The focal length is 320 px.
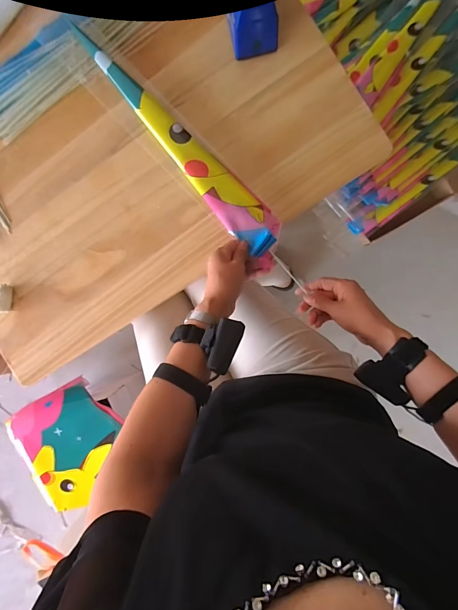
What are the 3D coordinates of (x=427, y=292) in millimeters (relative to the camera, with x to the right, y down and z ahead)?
(641, -39, 1035)

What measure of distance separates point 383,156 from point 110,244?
0.486m

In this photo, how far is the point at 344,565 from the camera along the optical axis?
0.560 ft

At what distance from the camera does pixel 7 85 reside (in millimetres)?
576

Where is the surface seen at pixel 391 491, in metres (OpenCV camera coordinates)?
(0.104, 0.119, 0.204)

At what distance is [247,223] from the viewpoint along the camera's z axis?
0.522 meters

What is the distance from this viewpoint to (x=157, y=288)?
22.54 inches

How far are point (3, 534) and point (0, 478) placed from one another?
0.207 m

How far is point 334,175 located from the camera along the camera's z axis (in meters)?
0.537

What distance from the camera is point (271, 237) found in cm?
51.2

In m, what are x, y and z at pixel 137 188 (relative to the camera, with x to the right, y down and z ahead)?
(-0.162, -0.206, 0.563)

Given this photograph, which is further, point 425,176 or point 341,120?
point 425,176

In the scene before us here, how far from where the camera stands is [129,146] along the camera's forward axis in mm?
556

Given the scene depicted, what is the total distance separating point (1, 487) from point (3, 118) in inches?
48.94

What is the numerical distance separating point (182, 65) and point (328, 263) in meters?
0.678

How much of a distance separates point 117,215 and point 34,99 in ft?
0.853

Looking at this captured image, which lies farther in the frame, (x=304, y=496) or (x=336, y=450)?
(x=336, y=450)

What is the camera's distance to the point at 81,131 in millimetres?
566

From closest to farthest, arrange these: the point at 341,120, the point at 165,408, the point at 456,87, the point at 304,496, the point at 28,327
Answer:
the point at 304,496
the point at 165,408
the point at 341,120
the point at 28,327
the point at 456,87

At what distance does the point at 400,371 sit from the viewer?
420mm

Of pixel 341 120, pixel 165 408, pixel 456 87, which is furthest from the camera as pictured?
pixel 456 87

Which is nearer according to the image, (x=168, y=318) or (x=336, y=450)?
(x=336, y=450)

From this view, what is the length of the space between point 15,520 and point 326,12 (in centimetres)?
194.0
